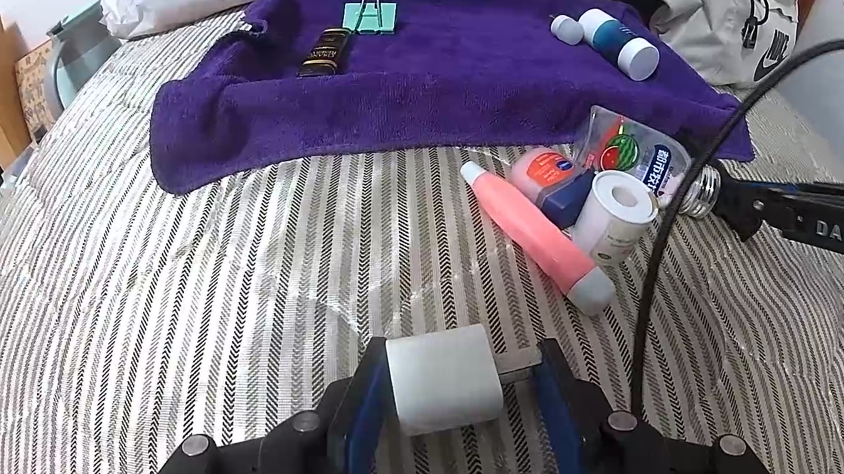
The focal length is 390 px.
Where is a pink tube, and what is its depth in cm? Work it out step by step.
Pixel: (541, 238)
Opposite edges: (522, 249), (549, 220)
Size in pixels = sqrt((549 - 522)^2 + (249 - 220)^2) = 40 px
Real size ≈ 1.6 cm
Depth = focal length * real size / size in pixels = 390 * 1.6 / 40 = 15.6 cm
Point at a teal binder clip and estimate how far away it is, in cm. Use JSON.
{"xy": [372, 17], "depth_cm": 25.5}
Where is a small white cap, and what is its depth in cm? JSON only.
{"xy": [568, 28], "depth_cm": 28.6}
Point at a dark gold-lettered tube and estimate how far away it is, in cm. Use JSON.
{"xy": [325, 51], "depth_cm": 21.8}
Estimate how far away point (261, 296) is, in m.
0.131
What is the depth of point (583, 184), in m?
0.163
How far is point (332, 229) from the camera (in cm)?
15.4
